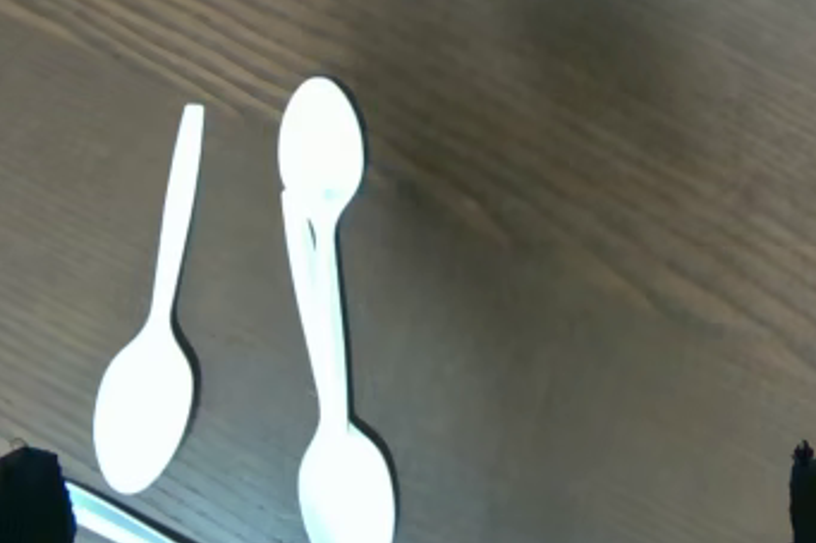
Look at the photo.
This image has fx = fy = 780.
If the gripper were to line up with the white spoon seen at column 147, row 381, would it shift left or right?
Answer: left
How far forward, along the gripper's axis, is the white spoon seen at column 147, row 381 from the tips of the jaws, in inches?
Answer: 7.5
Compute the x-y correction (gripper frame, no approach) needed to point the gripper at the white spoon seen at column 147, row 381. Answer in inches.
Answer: 4.5 to the left, 5.2 down
